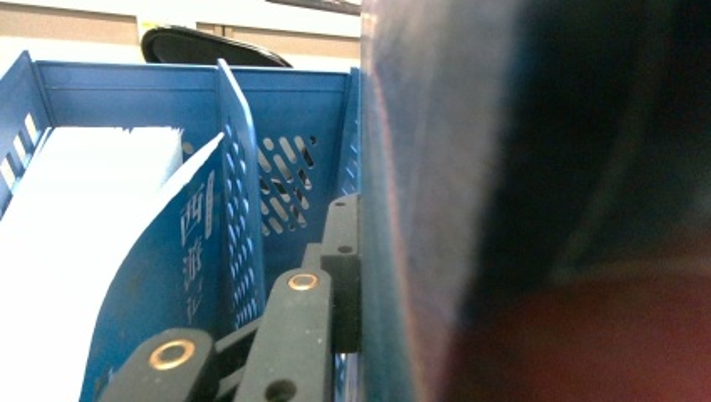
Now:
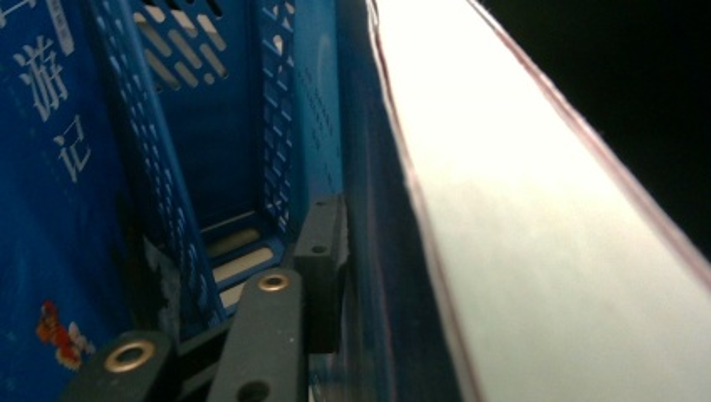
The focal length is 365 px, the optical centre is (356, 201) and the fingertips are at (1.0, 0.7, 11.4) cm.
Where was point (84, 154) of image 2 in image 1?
[198, 300]
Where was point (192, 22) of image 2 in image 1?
[288, 192]
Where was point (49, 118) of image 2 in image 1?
[188, 287]
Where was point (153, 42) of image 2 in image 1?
[260, 204]
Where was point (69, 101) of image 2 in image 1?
[200, 270]
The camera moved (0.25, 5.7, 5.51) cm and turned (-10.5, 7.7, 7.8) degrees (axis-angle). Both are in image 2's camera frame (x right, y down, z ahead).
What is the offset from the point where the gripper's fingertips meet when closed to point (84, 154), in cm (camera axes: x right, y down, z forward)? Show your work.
Same point in image 1: (198, 300)
Lens distortion: small
Without the rotation = (198, 300) rotated by (10.5, -7.7, -7.8) degrees = (155, 259)
Parallax in y = 259 - 154 = 105 px
Pixels from centre = 259 - 201 = 58 px
Depth = (focal length * move down - pixels from centre * move ahead) / parallax = (365 * 5.7 - 58 * 5.51) / 105 = (2080.5 - 319.58) / 105 = 1760.92 / 105 = 16.8 cm
Right of the camera = (x - centre x) * depth / focal length = (84 - 356) * 16.8 / 365 = -12.5 cm
Down from the camera = (y - centre y) * depth / focal length = (154 - 201) * 16.8 / 365 = -2.2 cm
From the fingertips = (right, down, depth) - fingertips = (-12.5, -2.2, 16.8) - (1.0, 0.7, 11.4) = (-13.5, -2.9, 5.4) cm
Between the fingers? no
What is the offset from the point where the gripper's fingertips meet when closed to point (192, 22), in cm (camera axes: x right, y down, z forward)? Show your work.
Same point in image 1: (288, 192)
Lens distortion: small
Without the rotation = (288, 192) rotated by (10.5, -7.7, -7.8) degrees = (228, 136)
Parallax in y = 136 - 22 = 114 px
Pixels from centre = 136 - 201 = -65 px
Depth = (focal length * move down - pixels from centre * move ahead) / parallax = (365 * 5.7 - (-65) * 5.51) / 114 = (2080.5 - (-358.15)) / 114 = 2438.65 / 114 = 21.4 cm
Right of the camera = (x - centre x) * depth / focal length = (192 - 356) * 21.4 / 365 = -9.6 cm
Down from the camera = (y - centre y) * depth / focal length = (22 - 201) * 21.4 / 365 = -10.5 cm
From the fingertips = (right, down, depth) - fingertips = (-9.6, -10.5, 21.4) - (1.0, 0.7, 11.4) = (-10.6, -11.2, 10.0) cm
Between the fingers? no
